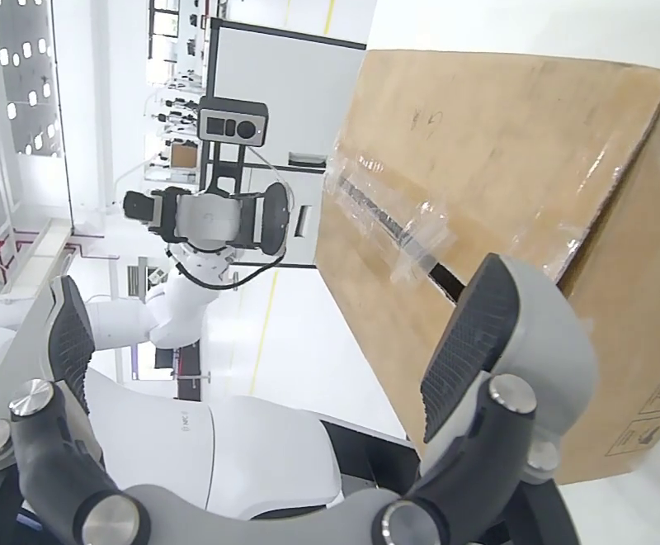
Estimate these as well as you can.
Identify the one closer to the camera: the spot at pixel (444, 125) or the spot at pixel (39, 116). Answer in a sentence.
It looks like the spot at pixel (444, 125) is nearer.
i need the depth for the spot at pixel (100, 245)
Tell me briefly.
About 579.9 centimeters from the camera.
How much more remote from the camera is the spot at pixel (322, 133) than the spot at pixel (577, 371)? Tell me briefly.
104.4 centimeters, approximately.
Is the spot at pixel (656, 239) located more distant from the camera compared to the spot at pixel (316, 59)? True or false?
False.
